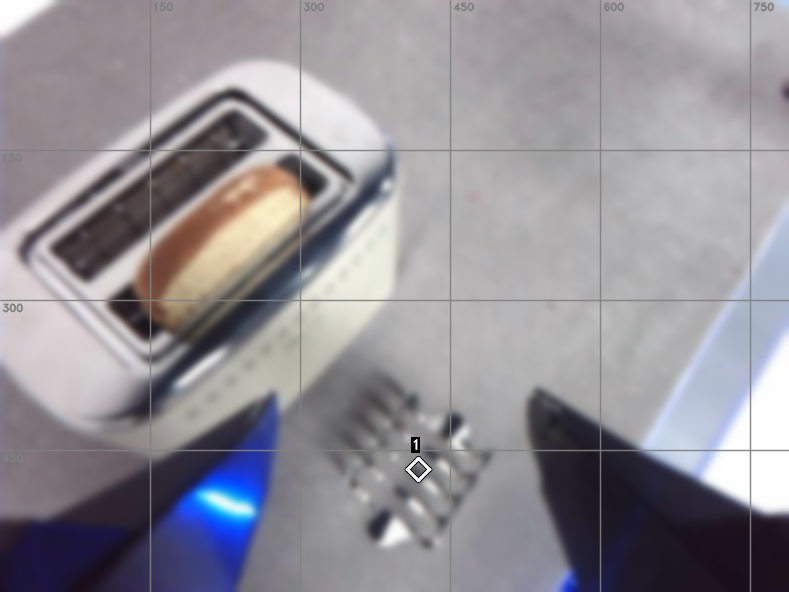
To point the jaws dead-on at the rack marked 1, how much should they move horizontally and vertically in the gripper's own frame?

0.012 m to the right, then 0.217 m down

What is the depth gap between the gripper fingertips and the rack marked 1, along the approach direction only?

0.260 m

